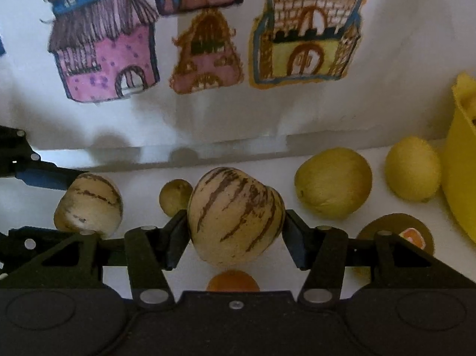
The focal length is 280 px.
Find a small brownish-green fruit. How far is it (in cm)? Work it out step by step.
Location: (176, 192)
Endpoints: (168, 216), (180, 179)
Size in the image = √((180 − 168)² + (216 − 179)²) = 39 px
Physical size ≈ 2.9 cm
Distance = focal length × physical size / size in the image = 280 × 2.9 / 39 = 20.8 cm
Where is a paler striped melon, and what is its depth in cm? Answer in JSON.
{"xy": [236, 215], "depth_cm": 12.2}
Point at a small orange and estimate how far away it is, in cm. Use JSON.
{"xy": [230, 281], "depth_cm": 15.0}
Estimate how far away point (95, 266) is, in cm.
6.7
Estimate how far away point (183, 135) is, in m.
0.210
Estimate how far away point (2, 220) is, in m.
0.177
